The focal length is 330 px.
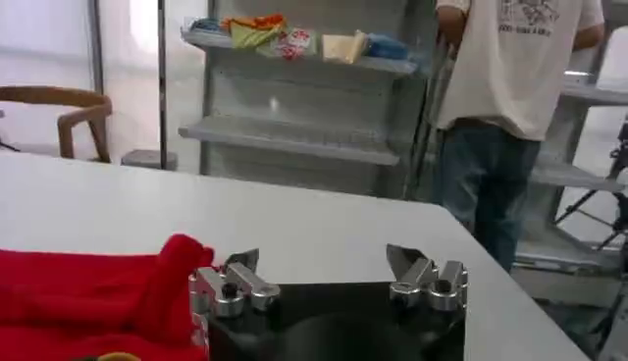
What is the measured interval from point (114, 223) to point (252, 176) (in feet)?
4.254

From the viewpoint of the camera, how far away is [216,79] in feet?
5.235

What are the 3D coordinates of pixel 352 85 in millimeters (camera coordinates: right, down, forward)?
(170, -490, 1580)

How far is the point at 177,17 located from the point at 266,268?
1.172 metres

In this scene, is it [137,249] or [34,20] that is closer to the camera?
[137,249]

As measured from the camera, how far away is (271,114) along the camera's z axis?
1.635 meters

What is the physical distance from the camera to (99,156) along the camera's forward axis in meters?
1.574

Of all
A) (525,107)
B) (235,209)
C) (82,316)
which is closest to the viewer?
(82,316)

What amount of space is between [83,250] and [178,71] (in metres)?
1.071

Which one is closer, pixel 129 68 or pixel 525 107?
pixel 525 107

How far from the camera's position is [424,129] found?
118.2cm

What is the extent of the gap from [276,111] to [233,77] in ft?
0.859

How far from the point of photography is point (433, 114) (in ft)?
3.836

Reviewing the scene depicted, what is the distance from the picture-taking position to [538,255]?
4.494ft

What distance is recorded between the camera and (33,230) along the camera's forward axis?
1.259 feet

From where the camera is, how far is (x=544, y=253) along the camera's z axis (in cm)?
138.7

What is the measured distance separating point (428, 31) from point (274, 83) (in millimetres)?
746

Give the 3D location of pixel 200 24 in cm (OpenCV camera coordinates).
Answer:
(-45.0, -62.4, 123.9)

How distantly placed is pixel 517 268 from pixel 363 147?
82.0 centimetres

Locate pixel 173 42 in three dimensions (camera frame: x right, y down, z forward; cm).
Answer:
(-52.9, -52.6, 117.9)

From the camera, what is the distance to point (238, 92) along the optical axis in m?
1.609

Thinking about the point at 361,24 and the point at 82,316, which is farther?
the point at 361,24

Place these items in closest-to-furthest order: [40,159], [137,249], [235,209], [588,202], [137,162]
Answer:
1. [137,249]
2. [235,209]
3. [40,159]
4. [588,202]
5. [137,162]
